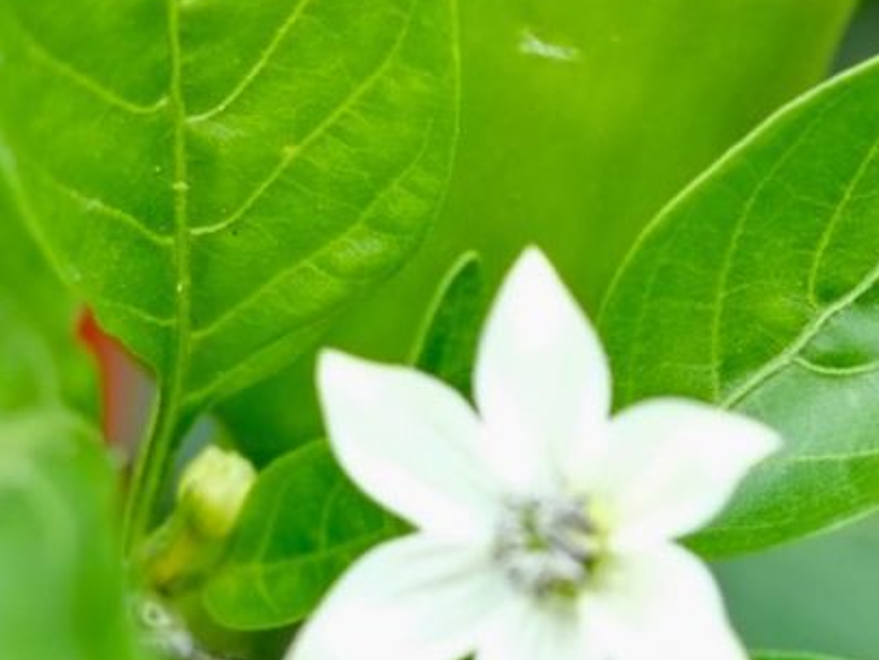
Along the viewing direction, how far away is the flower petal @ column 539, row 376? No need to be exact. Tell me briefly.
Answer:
7 inches from the camera.
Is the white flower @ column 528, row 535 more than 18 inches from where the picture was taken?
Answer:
No.
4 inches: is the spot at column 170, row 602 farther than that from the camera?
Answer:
Yes.
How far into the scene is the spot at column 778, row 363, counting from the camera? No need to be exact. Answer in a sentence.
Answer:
It's about 8 inches away.
